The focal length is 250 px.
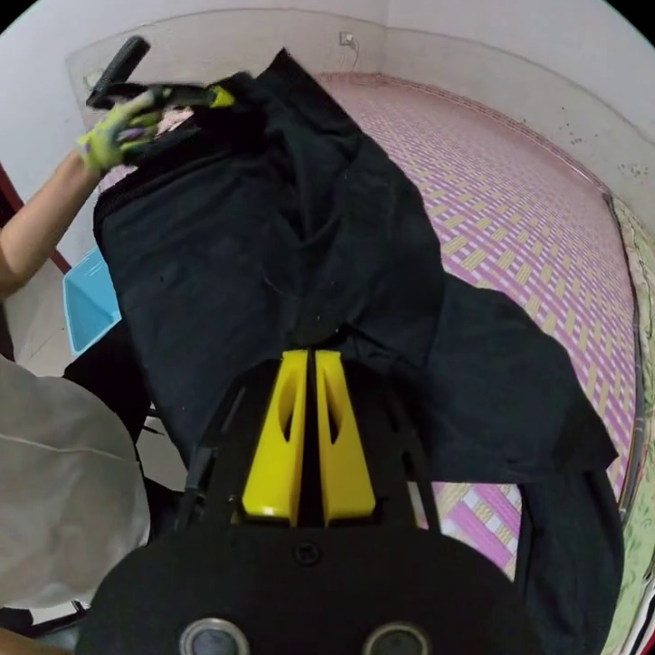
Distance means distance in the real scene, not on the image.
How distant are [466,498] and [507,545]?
0.06m

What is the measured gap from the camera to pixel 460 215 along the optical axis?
0.35m

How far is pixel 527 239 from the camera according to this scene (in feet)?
1.15

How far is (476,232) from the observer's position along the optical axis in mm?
332

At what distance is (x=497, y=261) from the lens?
300 mm

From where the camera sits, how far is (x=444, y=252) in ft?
0.97

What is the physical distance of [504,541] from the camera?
0.12 m

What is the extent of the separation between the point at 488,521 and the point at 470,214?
41.5cm

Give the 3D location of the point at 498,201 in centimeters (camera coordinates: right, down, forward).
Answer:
(34.0, -25.8, 41.3)

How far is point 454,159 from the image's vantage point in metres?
0.51

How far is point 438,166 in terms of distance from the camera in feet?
1.54

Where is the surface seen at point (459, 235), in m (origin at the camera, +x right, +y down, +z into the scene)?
(0.184, -0.131, 0.321)

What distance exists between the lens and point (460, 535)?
0.13 meters

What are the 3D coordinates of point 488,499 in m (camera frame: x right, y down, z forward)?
(0.125, 0.127, 0.143)
